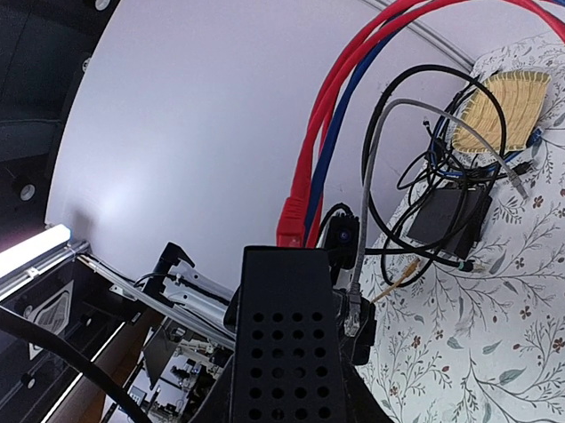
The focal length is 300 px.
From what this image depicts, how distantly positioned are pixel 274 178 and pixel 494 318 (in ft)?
1.91

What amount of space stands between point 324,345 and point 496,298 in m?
0.31

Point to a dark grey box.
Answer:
(447, 219)

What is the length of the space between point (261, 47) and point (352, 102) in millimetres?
262

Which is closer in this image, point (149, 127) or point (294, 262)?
point (294, 262)

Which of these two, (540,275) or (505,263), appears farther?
(505,263)

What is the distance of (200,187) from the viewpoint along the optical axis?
2.504ft

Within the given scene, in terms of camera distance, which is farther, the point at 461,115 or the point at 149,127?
the point at 149,127

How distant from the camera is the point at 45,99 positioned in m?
2.23

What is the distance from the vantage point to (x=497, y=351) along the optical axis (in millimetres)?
236

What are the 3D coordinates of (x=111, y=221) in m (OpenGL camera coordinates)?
(-0.509, -0.031, -0.807)

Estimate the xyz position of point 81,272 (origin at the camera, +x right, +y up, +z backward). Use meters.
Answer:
(-2.785, -0.845, -3.510)

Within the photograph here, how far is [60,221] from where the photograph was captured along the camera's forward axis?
2.694 ft

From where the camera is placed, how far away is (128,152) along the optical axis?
0.75m

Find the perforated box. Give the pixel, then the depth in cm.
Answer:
[283, 354], 8.1 cm

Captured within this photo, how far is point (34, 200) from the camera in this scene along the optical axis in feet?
7.41

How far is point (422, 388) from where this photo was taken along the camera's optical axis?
309 millimetres

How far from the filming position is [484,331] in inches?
10.59

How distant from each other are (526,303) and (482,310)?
0.06 metres
